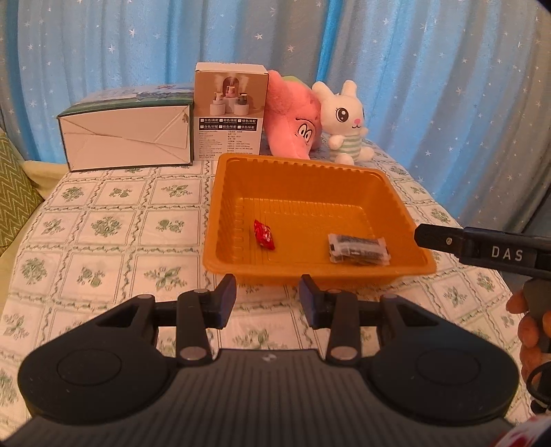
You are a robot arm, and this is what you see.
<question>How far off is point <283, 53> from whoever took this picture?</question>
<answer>approx. 57.2 centimetres</answer>
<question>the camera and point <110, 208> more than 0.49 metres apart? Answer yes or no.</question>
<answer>no</answer>
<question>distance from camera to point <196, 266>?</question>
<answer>approx. 30.6 centimetres</answer>
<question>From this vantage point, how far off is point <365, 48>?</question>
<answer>approx. 55.1 centimetres</answer>
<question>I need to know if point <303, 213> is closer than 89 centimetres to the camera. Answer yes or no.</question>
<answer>yes</answer>
